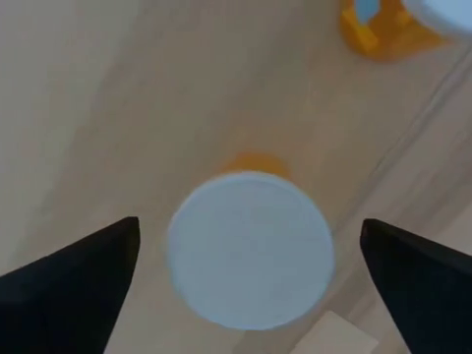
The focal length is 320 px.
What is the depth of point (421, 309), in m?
0.080
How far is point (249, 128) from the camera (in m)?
0.137
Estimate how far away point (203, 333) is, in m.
0.165
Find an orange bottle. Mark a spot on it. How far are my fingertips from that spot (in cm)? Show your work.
Where the fingertips would meet: pixel (257, 236), depth ≈ 11.0 cm
Orange bottle: pixel (250, 245), depth ≈ 8.0 cm
Forward = object depth - fingertip depth = 8.0 - 11.0 = -3.0 cm
Right of the fingertips ≈ -0.5 cm
Down from the fingertips ≈ -0.3 cm
Distance = sqrt(forward^2 + right^2 + down^2) = sqrt((-3.0)^2 + (-0.5)^2 + (-0.3)^2) = 3.1 cm
